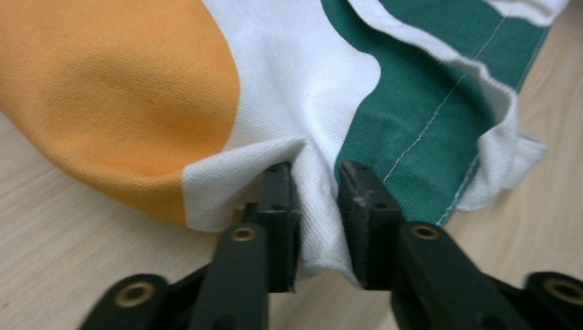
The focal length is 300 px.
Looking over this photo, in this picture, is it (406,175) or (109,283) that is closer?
(109,283)

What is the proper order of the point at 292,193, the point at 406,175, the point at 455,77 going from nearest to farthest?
the point at 292,193 → the point at 406,175 → the point at 455,77

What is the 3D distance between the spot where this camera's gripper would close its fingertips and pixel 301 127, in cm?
2.7

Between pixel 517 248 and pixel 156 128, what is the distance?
0.174 m

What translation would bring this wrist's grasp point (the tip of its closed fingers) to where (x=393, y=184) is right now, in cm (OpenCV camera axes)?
(3.5, 0.1, 1.8)

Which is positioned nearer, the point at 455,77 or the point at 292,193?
the point at 292,193

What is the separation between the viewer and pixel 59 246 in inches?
4.45

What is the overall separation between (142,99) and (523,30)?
0.958 ft

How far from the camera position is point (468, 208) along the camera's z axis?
14.0 centimetres

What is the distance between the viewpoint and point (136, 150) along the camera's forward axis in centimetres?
9.0

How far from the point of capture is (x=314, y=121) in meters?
0.136

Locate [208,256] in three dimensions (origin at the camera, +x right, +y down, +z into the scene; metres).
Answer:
(-0.031, 0.034, 0.112)

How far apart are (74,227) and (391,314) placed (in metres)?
0.132

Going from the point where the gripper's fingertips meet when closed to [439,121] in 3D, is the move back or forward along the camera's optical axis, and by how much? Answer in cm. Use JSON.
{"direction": "forward", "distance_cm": 5.2}

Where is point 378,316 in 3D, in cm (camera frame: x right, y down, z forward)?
(3.5, 6.2, 12.1)

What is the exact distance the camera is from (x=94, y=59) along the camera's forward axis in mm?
83

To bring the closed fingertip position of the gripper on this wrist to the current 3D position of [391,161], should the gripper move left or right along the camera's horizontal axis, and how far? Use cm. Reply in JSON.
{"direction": "right", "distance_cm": 3.6}

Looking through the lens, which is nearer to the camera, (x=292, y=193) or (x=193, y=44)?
(x=292, y=193)

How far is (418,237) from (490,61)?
0.209 meters

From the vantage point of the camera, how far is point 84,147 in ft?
0.274

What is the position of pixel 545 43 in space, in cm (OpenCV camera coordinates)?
(21.1, -10.1, 24.6)

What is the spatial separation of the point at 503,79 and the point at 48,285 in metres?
0.278

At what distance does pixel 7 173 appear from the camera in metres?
0.122

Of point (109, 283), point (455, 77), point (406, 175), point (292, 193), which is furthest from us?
point (455, 77)

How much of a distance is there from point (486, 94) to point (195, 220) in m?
0.178

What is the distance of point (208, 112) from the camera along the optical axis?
9.9 centimetres

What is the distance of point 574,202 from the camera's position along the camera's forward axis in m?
0.170
